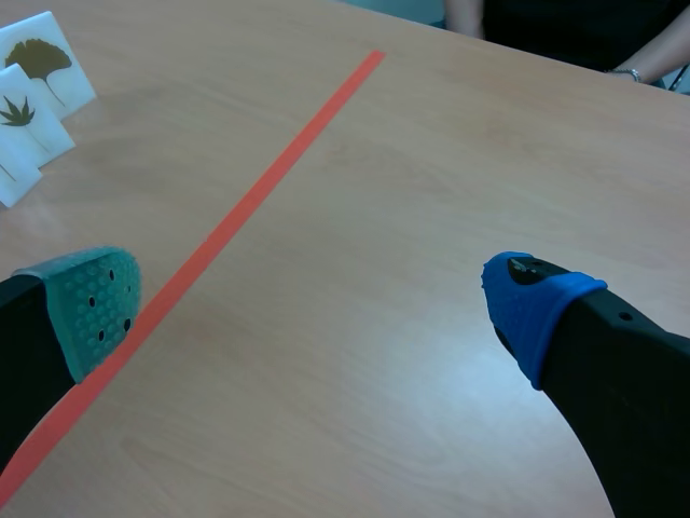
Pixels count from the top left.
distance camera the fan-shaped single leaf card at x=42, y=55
about 42.8 centimeters
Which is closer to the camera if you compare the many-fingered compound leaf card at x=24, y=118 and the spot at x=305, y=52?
the many-fingered compound leaf card at x=24, y=118
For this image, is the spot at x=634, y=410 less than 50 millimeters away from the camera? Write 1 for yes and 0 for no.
0
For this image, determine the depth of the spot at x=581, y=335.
about 8.1 centimeters
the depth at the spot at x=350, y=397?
about 31.8 centimeters
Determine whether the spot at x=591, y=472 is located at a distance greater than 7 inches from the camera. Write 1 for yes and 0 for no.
1
